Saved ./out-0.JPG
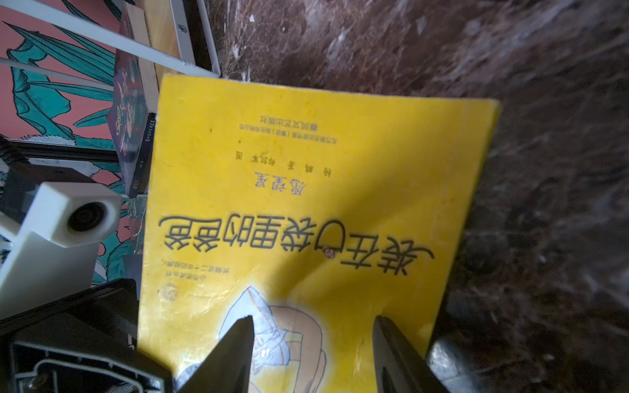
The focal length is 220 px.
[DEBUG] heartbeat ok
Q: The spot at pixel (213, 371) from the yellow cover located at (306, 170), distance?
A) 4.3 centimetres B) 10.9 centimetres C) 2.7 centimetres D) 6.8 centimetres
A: D
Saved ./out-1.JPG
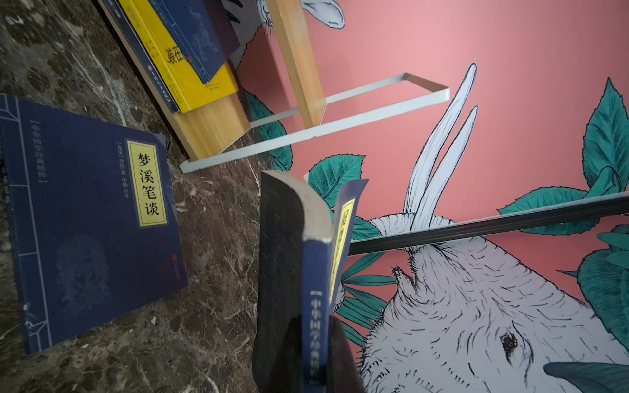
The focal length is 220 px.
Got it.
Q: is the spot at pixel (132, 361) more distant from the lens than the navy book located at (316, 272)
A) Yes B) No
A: A
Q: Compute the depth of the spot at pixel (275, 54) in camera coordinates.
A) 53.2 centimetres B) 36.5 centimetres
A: A
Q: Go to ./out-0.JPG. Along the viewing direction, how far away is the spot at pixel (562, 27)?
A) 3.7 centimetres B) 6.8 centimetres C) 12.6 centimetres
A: B
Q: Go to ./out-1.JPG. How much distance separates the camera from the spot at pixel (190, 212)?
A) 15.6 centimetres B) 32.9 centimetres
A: B
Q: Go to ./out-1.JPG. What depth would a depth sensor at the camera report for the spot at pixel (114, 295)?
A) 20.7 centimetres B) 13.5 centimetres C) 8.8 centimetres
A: A
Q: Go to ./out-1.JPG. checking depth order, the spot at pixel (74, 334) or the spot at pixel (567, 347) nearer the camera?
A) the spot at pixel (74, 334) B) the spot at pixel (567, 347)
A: A
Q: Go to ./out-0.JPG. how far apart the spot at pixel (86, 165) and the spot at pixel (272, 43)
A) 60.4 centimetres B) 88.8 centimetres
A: B
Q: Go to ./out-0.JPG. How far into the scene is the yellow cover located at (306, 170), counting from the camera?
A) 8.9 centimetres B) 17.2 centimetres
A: A
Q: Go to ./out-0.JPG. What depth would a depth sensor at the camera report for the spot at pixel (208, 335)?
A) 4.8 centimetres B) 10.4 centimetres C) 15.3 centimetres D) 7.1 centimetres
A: B
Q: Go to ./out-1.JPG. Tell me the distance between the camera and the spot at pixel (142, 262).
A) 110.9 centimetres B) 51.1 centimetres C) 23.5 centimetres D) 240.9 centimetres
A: C
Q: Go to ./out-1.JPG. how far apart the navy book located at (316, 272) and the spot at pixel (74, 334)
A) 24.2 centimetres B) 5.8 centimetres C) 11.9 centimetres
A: A
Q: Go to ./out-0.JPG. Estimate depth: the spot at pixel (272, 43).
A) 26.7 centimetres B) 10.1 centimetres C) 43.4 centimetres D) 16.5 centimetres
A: D
